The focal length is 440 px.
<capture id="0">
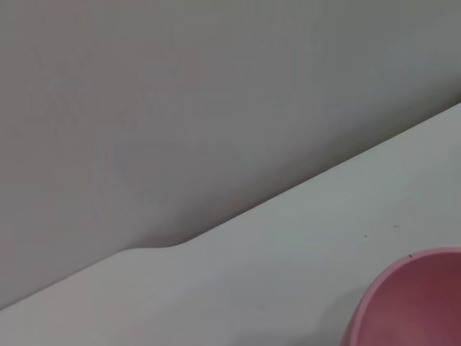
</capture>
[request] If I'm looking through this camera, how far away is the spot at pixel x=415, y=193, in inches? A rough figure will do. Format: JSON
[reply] {"result_in": 15}
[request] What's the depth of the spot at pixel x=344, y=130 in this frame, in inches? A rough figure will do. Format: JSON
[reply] {"result_in": 17}
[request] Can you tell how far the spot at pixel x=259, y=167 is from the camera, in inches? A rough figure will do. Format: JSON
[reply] {"result_in": 16}
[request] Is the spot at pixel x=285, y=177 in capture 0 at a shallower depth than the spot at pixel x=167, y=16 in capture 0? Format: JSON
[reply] {"result": false}
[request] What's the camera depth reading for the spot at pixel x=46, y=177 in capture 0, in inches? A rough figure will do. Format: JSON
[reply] {"result_in": 12}
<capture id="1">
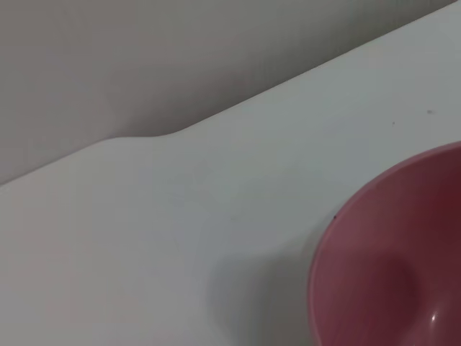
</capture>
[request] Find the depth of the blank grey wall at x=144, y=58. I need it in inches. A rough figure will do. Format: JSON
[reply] {"result_in": 12}
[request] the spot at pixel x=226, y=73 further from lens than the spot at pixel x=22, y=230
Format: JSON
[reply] {"result": true}
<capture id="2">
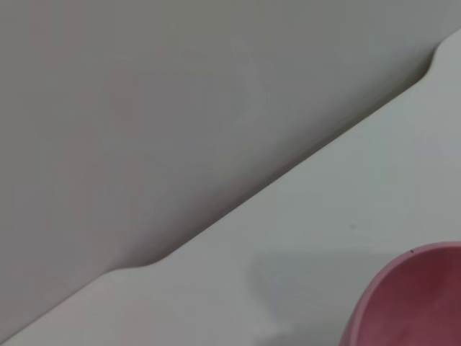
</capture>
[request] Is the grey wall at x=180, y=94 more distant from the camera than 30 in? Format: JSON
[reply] {"result": false}
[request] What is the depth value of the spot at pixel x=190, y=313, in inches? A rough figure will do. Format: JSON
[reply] {"result_in": 15}
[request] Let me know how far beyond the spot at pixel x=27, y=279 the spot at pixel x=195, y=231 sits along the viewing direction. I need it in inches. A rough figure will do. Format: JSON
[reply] {"result_in": 4}
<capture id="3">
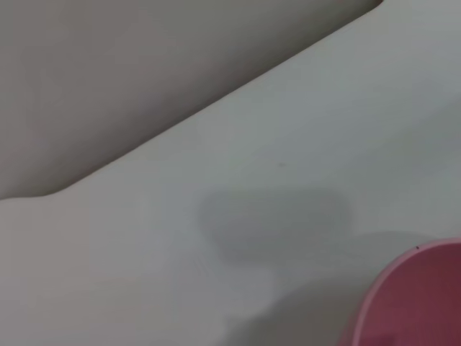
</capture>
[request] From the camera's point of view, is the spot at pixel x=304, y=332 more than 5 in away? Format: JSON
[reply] {"result": true}
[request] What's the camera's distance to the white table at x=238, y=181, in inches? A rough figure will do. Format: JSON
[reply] {"result_in": 13}
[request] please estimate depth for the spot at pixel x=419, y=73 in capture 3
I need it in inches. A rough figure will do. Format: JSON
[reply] {"result_in": 14}
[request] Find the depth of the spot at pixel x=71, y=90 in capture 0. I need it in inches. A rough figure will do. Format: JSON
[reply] {"result_in": 11}
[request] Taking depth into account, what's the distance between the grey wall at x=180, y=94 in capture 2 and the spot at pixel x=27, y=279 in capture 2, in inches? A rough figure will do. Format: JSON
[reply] {"result_in": 8}
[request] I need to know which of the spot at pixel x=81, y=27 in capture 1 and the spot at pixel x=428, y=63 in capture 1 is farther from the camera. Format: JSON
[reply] {"result": "spot at pixel x=428, y=63 in capture 1"}
